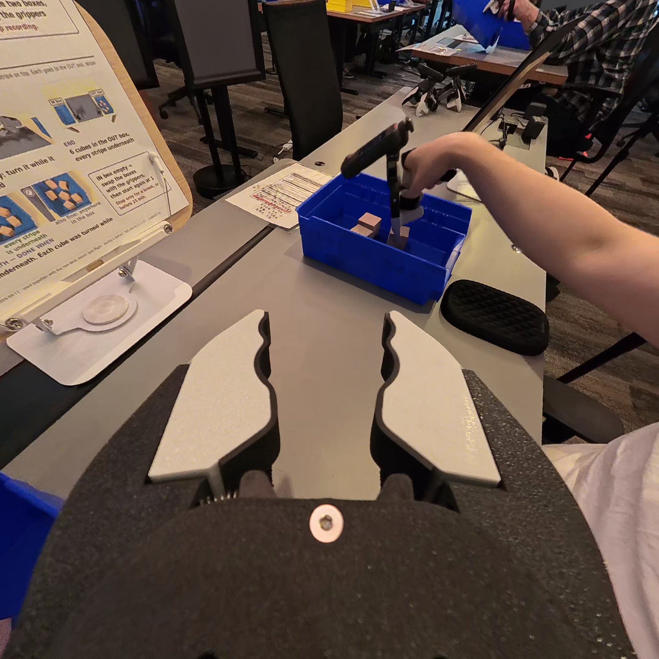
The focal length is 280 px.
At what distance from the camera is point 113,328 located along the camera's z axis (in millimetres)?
429

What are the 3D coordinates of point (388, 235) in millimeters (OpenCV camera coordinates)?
(135, -220, 640)

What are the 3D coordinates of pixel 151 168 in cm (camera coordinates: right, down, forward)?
(-23.1, -20.9, 35.7)

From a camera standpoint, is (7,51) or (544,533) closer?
(544,533)

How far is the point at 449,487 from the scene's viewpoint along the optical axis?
60mm

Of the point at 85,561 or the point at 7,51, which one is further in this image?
the point at 7,51

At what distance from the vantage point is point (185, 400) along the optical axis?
0.08 m

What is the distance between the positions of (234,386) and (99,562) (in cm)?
4.4

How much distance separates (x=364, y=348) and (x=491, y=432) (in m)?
0.38

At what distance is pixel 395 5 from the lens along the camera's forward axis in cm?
372.9

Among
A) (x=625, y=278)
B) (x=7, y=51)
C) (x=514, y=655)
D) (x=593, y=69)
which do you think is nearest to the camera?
(x=514, y=655)

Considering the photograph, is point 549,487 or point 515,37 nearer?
point 549,487

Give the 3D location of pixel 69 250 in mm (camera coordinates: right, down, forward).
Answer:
(-283, -86, 301)

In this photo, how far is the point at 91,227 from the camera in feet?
1.03

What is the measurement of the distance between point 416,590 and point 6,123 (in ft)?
1.43

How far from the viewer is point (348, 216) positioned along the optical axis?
0.67 meters

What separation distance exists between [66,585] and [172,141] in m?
3.23

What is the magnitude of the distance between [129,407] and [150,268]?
0.27 metres

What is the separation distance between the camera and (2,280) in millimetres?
264

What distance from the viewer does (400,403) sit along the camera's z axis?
0.08 meters

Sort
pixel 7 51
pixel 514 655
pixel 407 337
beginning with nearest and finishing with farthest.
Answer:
pixel 514 655 → pixel 407 337 → pixel 7 51

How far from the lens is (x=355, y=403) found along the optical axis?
396mm

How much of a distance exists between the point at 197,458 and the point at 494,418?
0.08 m
